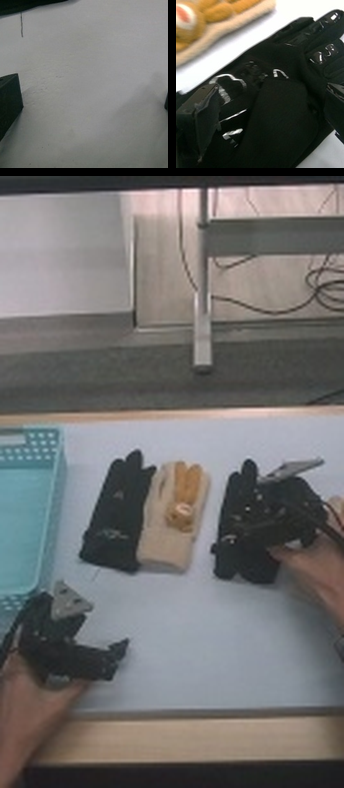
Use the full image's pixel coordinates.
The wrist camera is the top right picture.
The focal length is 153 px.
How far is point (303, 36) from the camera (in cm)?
14.0
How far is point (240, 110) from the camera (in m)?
0.096
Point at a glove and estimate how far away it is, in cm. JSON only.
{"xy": [286, 105], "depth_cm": 9.7}
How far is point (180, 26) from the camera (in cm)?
12.8
